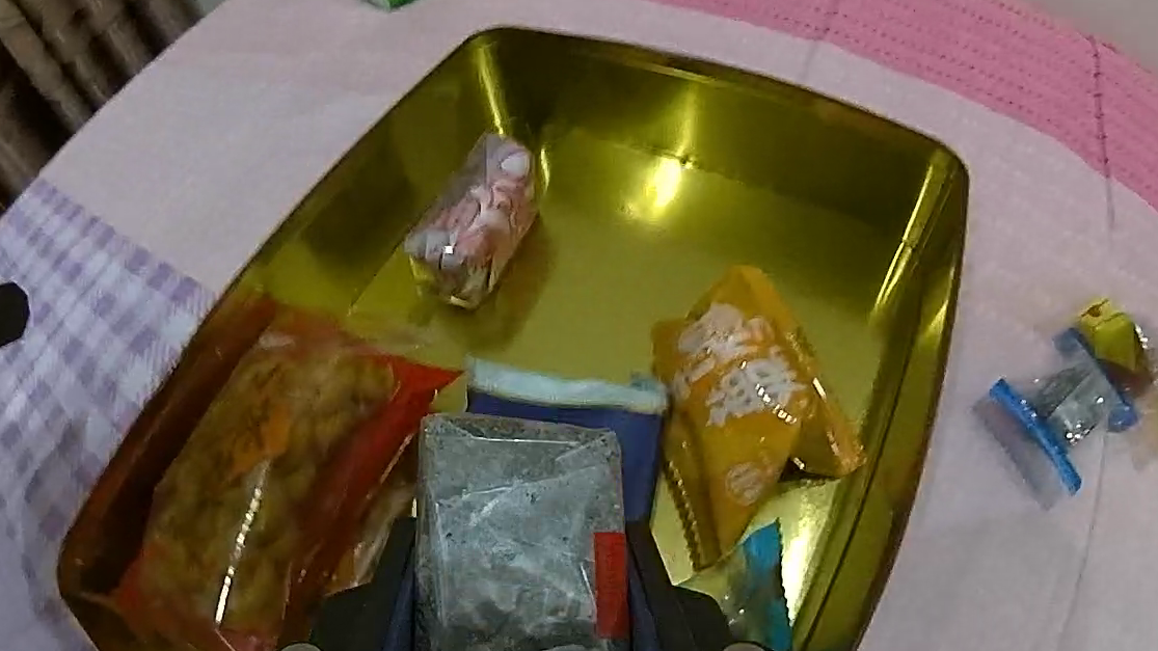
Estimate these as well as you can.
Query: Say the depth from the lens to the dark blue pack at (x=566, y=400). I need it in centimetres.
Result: Around 17 cm.
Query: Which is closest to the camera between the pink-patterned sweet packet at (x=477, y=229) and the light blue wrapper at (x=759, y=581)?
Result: The light blue wrapper is closer.
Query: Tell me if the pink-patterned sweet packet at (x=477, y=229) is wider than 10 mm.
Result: yes
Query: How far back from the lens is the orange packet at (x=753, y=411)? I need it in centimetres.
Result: 14 cm.
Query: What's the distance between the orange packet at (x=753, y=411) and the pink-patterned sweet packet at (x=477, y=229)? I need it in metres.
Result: 0.10 m
